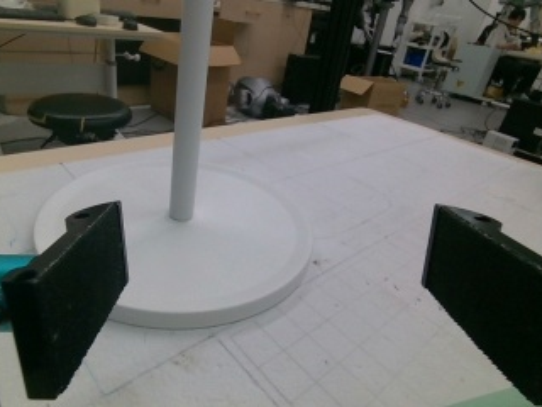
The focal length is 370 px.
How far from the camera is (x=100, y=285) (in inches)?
3.21

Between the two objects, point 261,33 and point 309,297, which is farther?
point 261,33

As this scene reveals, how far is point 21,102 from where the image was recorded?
2.048 meters

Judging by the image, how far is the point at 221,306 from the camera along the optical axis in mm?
209

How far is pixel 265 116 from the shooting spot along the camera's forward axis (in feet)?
8.703

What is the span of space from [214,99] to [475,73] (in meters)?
3.834

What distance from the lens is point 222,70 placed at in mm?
2319

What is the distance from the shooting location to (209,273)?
23.3 cm

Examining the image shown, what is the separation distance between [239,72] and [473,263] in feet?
10.022

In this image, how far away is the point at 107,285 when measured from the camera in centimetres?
8.5

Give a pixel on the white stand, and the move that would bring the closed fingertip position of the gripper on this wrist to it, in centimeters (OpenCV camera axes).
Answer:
(178, 246), offset (-6.4, 2.2, 13.7)

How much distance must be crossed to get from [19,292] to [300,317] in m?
0.190

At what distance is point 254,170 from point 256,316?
0.216 metres

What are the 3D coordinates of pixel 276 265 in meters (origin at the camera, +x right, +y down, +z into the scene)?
(0.003, 0.042, 0.254)

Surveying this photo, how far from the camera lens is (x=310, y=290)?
0.828 feet

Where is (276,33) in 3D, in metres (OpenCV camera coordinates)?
(0.044, -1.449, 3.135)

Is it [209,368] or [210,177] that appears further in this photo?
[210,177]

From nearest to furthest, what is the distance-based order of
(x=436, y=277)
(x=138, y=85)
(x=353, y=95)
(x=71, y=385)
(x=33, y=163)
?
(x=436, y=277), (x=71, y=385), (x=33, y=163), (x=138, y=85), (x=353, y=95)
